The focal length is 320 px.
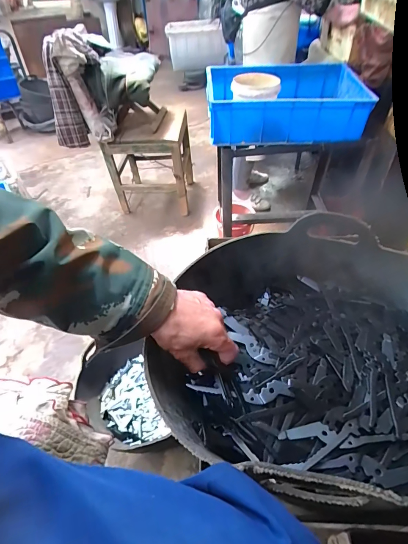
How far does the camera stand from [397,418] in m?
0.37

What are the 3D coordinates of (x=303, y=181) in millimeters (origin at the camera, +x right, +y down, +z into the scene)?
(705, -642, 2289)

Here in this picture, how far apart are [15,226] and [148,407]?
3.169 feet

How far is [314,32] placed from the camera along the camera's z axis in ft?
5.21

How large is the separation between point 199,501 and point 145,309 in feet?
0.63

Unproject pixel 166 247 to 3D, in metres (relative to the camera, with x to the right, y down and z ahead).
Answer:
(-0.225, -0.146, 1.941)

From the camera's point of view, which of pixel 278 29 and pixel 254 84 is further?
pixel 278 29

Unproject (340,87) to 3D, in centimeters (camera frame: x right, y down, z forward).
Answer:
(50.3, -68.2, 119.5)

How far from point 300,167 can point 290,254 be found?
1.99 metres

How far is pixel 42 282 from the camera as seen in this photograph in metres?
0.32

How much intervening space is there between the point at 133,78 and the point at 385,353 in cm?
158.5

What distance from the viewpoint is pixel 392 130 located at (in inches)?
54.88

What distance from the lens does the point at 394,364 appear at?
41.2 centimetres

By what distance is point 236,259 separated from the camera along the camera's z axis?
0.56 m

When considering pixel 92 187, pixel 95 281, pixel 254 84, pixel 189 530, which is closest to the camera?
pixel 189 530

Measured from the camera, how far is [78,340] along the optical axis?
1.45 m

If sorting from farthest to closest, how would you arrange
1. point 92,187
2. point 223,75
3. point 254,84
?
point 92,187, point 223,75, point 254,84

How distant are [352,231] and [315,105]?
2.267 ft

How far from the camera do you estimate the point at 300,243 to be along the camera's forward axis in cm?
54.3

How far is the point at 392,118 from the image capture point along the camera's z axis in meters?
1.37

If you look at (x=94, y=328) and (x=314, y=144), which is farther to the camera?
(x=314, y=144)

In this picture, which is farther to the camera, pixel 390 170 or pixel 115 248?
pixel 390 170

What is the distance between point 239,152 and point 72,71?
923mm
